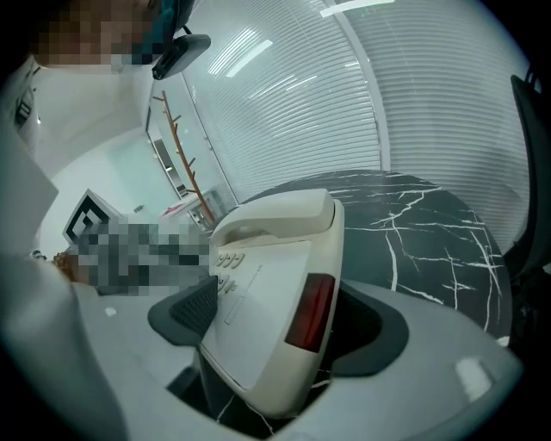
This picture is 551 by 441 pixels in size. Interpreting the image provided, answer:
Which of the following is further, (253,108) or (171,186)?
(171,186)

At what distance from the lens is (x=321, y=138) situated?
0.58 m

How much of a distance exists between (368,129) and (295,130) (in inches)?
14.39

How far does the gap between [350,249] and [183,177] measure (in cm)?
239.7

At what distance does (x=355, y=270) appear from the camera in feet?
0.61

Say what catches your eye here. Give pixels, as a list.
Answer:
- dark red panel [314,311]

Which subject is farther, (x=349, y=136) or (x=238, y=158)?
(x=238, y=158)

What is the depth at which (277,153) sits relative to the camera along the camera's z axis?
77.1cm

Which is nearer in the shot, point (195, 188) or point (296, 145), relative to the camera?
point (296, 145)

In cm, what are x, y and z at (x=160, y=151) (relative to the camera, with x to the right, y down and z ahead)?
(-272.6, -159.1, 229.6)

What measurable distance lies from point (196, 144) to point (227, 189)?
0.60m

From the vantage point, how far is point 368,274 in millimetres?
170

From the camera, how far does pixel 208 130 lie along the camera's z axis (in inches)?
37.48

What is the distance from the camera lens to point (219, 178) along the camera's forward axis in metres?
1.26

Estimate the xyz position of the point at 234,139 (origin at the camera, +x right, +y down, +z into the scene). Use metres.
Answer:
(-0.307, -0.593, 0.880)

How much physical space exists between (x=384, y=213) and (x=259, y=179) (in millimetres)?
858

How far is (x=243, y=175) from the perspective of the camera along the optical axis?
1.04 meters

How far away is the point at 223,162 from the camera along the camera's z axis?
1.09 m
